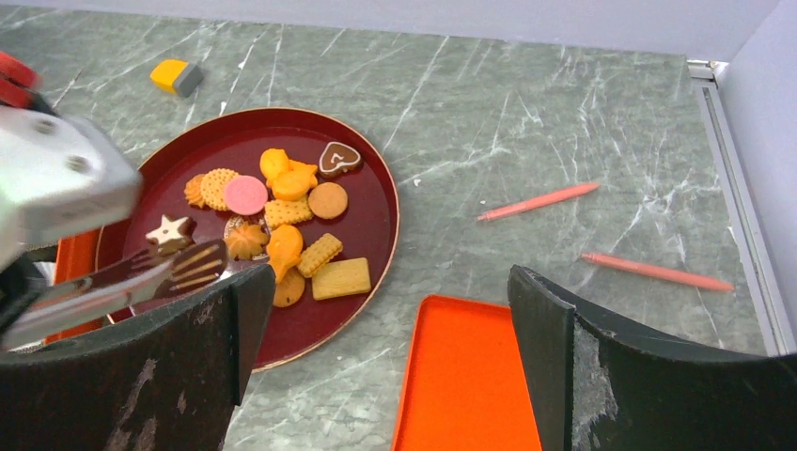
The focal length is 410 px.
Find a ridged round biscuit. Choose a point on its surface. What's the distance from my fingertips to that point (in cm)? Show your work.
Where the fingertips would meet: pixel (390, 275), depth: about 14.9 cm
Ridged round biscuit: pixel (220, 176), depth: about 43.6 cm
Forward = object depth - fingertip depth = 43.6 - 14.9 = 28.7 cm
Right of the fingertips: about -19.4 cm
Down from the fingertips: about -7.0 cm
Distance = sqrt(forward^2 + right^2 + down^2) = sqrt(28.7^2 + (-19.4)^2 + (-7.0)^2) = 35.3 cm
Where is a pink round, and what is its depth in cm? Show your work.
Location: (244, 190)
Edge pixels: (224, 195), (267, 195)
Size in the image = 267 - 224 = 43 px
Actual size: about 4.3 cm
Depth = focal length * actual size / size in the image = 410 * 4.3 / 43 = 41.0 cm
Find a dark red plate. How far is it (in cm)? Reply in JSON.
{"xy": [225, 143], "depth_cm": 48.4}
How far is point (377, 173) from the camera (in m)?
0.453
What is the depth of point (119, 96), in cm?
53.2
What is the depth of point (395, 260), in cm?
41.5
